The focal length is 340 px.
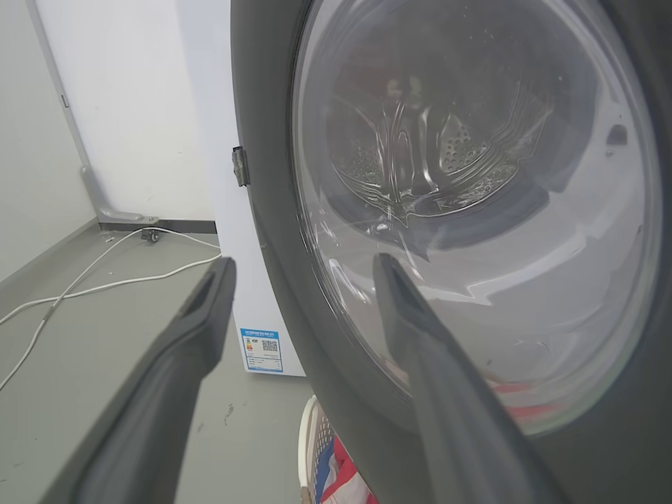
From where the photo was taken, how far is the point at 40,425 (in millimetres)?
601

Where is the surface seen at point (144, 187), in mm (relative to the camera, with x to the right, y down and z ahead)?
(-658, -221, 1134)

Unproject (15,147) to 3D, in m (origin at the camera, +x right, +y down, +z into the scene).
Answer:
(-0.870, -0.284, 0.853)

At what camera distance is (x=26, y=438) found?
576 millimetres

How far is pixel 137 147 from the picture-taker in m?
1.059

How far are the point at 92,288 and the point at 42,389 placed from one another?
1.155ft

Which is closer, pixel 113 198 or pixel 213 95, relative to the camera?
pixel 213 95

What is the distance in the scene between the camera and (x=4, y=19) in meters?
0.780

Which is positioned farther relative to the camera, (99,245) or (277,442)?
(99,245)

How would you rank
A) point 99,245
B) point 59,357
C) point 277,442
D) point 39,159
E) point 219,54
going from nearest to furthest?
1. point 219,54
2. point 277,442
3. point 59,357
4. point 39,159
5. point 99,245

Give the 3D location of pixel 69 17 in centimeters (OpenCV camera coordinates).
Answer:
(-74.2, -65.4, 86.7)

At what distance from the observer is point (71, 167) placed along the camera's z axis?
1.048 m

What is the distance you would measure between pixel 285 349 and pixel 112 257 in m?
0.802

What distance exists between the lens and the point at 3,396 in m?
0.648

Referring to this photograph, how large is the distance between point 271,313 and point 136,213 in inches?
35.36

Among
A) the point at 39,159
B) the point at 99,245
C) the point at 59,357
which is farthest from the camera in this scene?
the point at 99,245

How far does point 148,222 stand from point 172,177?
7.60 inches

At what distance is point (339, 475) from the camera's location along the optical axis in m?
0.443

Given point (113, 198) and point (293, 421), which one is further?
point (113, 198)

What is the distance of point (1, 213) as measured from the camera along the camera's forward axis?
829 mm

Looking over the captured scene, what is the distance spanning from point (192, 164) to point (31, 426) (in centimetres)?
78.2

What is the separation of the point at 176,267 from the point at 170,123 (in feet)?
1.453

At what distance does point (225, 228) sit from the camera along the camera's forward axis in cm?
48.7
